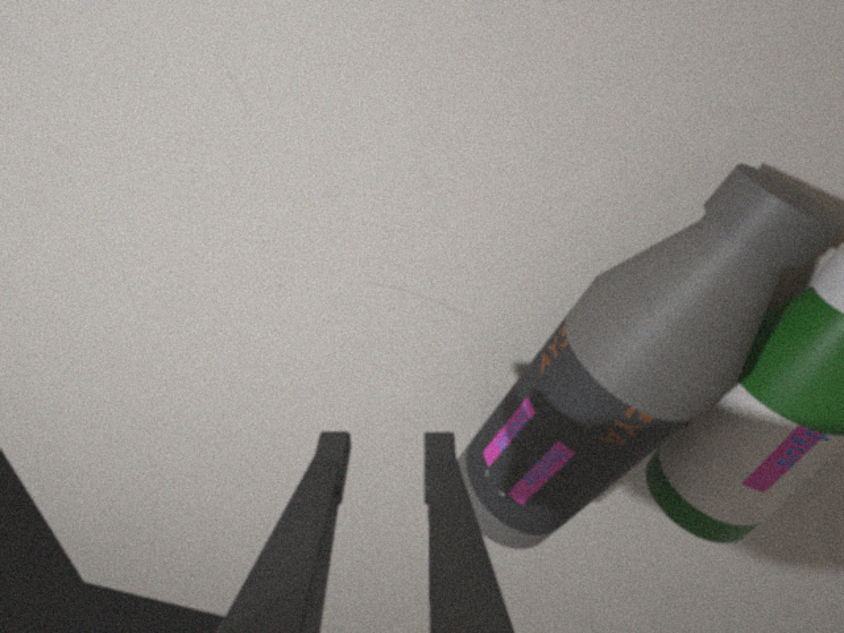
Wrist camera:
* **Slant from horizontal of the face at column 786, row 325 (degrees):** 86
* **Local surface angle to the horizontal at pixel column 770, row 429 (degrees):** 33
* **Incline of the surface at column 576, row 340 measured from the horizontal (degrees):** 71
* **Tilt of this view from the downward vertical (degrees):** 39
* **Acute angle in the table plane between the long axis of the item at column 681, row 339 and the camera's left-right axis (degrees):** 69
